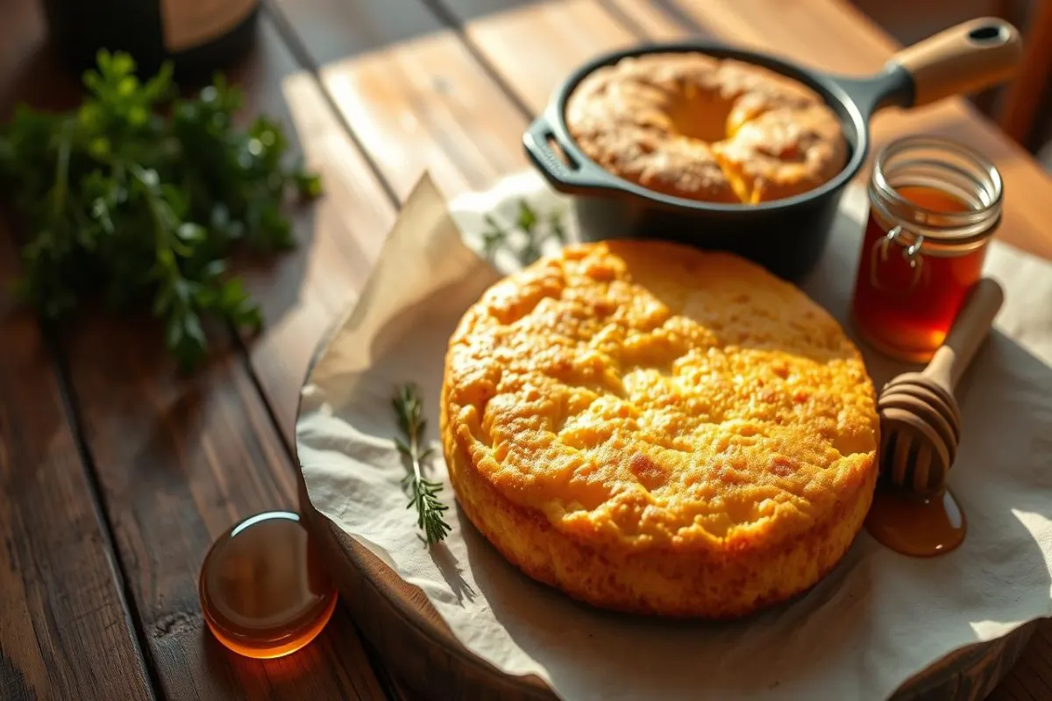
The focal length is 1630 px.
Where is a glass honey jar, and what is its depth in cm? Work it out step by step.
Position in the image: (922, 242)
Edge pixels: (891, 355), (950, 141)
Apparent span = sqrt((950 - 891)**2 + (355 - 141)**2) = 222 px
Physical span ~ 11.1 cm
Depth = focal length * physical span / apparent span = 1630 * 11.1 / 222 = 81.5 cm
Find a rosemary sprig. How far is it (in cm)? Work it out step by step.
Position in the image: (415, 459)
Edge pixels: (401, 385), (433, 541)
Apparent span = sqrt((433 - 401)**2 + (541 - 385)**2) = 159 px
Physical span ~ 7.4 cm
Depth = focal length * physical span / apparent span = 1630 * 7.4 / 159 = 75.9 cm
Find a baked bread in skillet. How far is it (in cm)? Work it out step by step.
Position in the image: (707, 128)
Edge pixels: (568, 107), (846, 149)
Apparent span = sqrt((846 - 568)**2 + (149 - 107)**2) = 281 px
Physical span ~ 14.4 cm
Depth = focal length * physical span / apparent span = 1630 * 14.4 / 281 = 83.5 cm
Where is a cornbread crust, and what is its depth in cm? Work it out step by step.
Position in the image: (658, 430)
Edge pixels: (447, 370), (870, 490)
Apparent span = sqrt((870 - 447)**2 + (490 - 370)**2) = 440 px
Physical span ~ 19.4 cm
Depth = focal length * physical span / apparent span = 1630 * 19.4 / 440 = 71.9 cm
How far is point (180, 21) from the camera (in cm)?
100.8
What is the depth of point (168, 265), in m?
0.86
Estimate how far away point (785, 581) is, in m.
0.70
